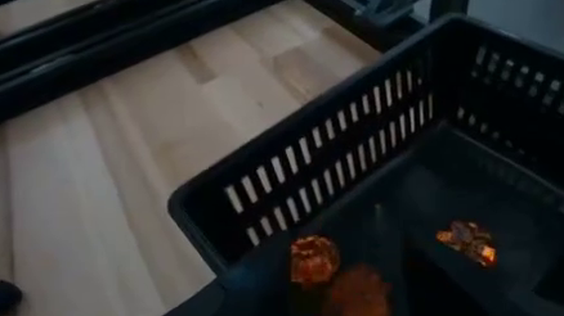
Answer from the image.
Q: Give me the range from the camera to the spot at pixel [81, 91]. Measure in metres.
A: 0.290 m.
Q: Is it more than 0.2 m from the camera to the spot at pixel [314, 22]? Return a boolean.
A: True
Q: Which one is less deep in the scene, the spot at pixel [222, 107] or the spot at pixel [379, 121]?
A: The spot at pixel [379, 121].
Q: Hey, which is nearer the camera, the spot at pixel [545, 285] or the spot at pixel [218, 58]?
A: The spot at pixel [545, 285].
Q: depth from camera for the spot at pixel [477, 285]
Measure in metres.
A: 0.070 m.
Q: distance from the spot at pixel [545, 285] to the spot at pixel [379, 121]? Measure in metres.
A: 0.093 m.
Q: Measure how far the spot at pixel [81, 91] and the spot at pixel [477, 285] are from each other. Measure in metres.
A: 0.285 m.
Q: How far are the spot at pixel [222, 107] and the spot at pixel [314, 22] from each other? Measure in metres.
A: 0.100 m.
